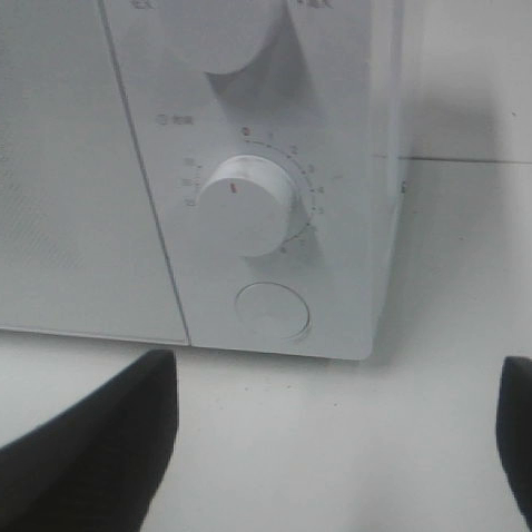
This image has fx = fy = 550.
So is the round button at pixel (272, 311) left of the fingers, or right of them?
Left, no doubt.
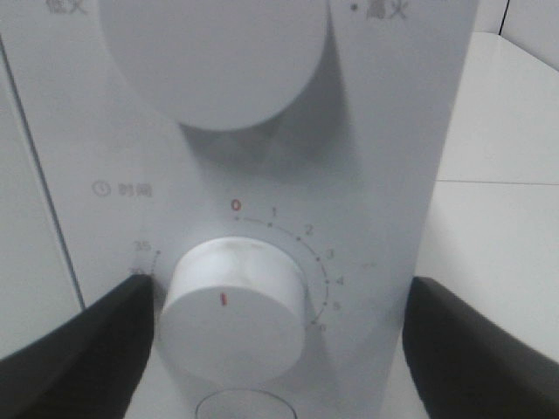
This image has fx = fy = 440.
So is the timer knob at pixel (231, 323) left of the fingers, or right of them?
Left, no doubt.
